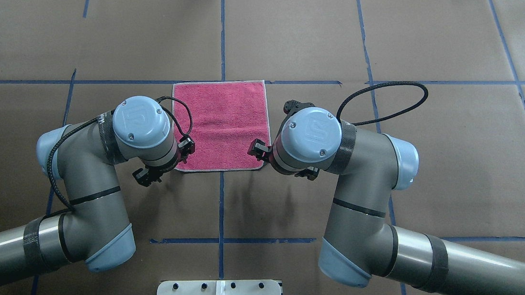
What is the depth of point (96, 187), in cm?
48.8
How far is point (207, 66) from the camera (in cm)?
91.4
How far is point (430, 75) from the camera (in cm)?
90.8
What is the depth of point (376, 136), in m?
0.48
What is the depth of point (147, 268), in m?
0.73
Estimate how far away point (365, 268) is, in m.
0.46
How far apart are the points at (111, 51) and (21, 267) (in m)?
0.62
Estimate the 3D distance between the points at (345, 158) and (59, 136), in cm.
41.4
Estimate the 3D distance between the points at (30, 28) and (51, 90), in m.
0.21
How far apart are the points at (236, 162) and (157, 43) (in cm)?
40.7
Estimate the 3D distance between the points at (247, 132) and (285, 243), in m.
0.28
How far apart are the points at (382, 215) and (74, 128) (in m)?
0.46
